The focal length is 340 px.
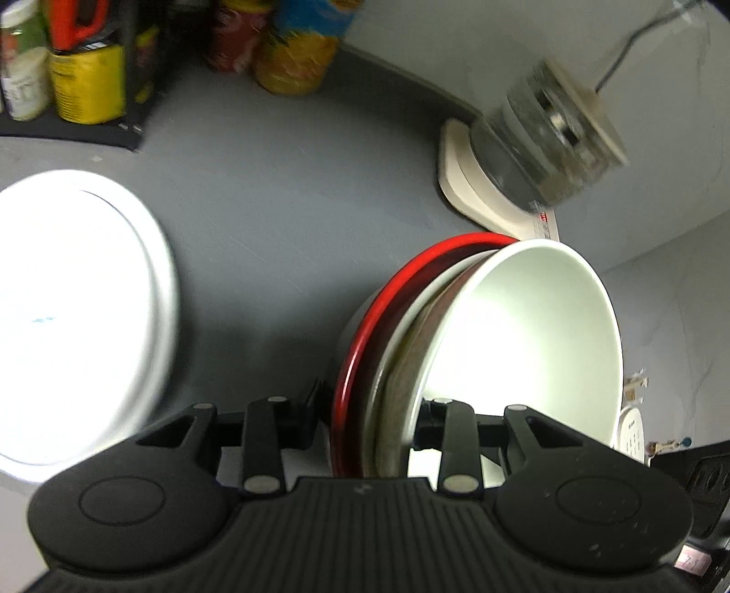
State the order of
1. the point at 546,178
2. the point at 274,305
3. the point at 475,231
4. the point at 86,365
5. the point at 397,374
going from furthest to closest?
the point at 475,231
the point at 546,178
the point at 274,305
the point at 86,365
the point at 397,374

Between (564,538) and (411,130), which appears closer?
(564,538)

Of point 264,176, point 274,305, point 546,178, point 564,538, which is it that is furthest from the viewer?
point 546,178

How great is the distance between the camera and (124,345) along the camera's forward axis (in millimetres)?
179

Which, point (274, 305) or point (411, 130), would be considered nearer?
point (274, 305)

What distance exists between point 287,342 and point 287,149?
0.189 m

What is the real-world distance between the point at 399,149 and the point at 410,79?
0.114 metres

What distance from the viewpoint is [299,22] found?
234 mm

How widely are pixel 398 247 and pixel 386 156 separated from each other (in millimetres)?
118

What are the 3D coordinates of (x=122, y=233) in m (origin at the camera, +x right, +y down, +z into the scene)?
(-0.165, -0.047, 0.187)

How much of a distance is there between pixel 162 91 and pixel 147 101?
1.80 inches

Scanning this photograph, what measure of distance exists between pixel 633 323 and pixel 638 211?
0.358 metres

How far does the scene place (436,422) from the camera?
0.104 m

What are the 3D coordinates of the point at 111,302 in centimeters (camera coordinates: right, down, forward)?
(-17.0, 0.0, 18.3)

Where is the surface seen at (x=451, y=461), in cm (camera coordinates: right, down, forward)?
(2.0, 3.6, 6.9)

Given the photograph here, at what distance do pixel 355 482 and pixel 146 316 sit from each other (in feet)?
0.610

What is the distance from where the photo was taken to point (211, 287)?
0.769ft

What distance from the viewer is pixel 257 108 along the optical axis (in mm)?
303

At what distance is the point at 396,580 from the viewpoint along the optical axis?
0.121ft

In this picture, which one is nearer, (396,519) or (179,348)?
(396,519)

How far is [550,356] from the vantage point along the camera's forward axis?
0.582ft

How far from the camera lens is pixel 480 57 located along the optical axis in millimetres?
342

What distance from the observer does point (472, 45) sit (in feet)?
1.070
